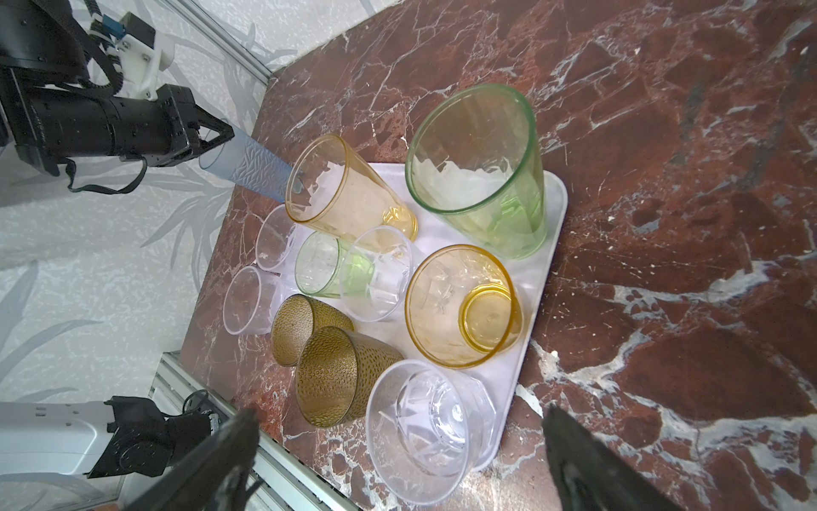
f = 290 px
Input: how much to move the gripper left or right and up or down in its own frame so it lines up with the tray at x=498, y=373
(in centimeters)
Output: 8.9 centimeters right, then 11.6 centimeters down
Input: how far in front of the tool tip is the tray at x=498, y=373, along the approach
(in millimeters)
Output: about 127 millimeters
